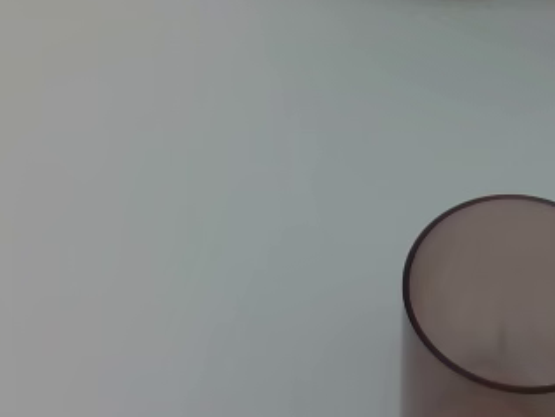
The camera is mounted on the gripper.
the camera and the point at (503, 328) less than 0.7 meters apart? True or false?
True
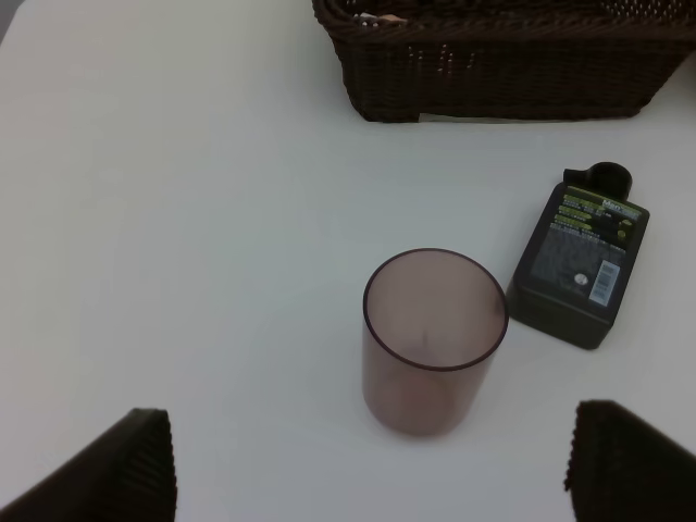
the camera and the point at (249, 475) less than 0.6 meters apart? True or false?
True
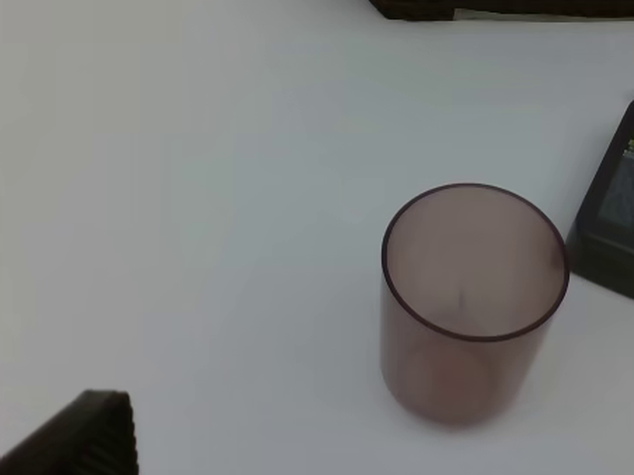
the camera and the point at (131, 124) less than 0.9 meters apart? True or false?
True
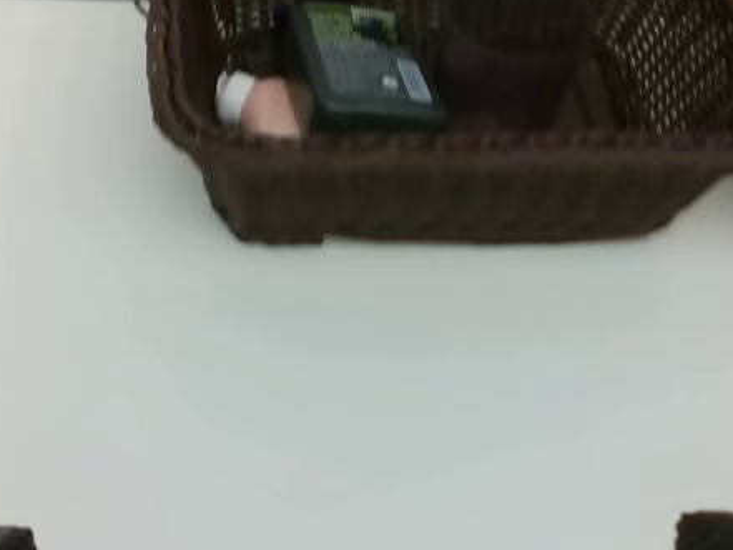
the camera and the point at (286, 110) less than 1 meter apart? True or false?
True
